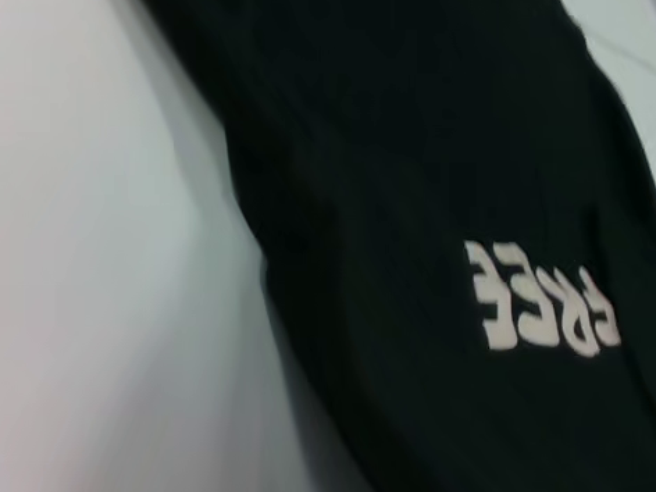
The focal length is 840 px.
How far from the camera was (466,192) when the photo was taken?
0.414 meters

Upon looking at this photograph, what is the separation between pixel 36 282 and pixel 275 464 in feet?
0.284

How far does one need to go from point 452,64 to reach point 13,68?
0.894 feet

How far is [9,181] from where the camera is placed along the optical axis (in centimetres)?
23.0

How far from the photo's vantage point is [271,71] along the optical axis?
334 millimetres

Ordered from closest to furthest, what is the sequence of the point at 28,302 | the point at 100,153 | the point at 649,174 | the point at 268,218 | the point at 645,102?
1. the point at 28,302
2. the point at 100,153
3. the point at 268,218
4. the point at 649,174
5. the point at 645,102

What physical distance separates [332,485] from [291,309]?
58 mm

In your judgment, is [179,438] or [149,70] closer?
[179,438]

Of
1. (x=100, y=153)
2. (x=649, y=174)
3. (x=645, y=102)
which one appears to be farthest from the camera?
(x=645, y=102)

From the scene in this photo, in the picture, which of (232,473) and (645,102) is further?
(645,102)

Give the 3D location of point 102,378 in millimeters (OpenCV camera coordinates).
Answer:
(-58, 34, 222)

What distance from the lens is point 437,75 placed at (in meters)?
0.447

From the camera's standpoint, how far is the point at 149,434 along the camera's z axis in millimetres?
225

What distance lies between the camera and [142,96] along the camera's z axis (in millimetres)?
283

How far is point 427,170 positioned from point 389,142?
0.026 metres

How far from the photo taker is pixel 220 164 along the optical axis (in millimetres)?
295

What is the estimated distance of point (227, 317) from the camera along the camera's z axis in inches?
10.41

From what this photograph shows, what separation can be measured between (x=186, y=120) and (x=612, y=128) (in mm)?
397

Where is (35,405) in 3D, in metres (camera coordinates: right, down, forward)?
(-0.070, 0.038, 0.206)

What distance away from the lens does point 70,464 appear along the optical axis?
20.6 cm

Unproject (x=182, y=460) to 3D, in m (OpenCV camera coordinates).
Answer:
(-0.039, 0.057, 0.229)

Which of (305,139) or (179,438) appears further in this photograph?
(305,139)

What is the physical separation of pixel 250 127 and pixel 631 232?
327 mm
